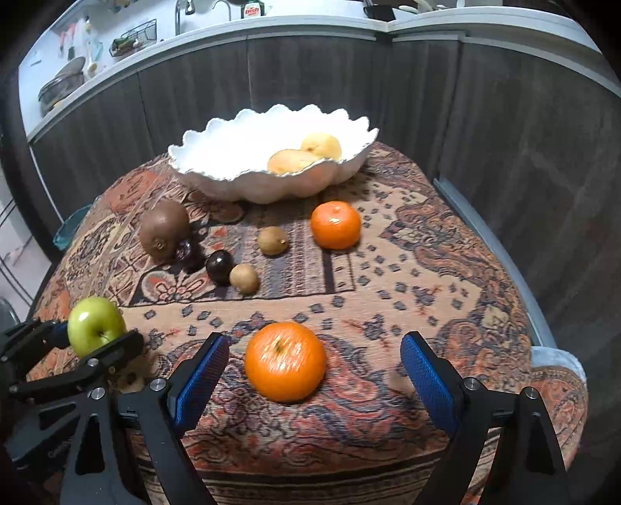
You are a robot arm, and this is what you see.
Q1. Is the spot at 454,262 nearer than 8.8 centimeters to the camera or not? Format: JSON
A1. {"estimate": false}

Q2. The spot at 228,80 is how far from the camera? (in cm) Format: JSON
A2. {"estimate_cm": 55.0}

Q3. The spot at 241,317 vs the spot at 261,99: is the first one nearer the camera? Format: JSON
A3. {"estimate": true}

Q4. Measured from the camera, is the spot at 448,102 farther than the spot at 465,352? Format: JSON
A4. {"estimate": true}

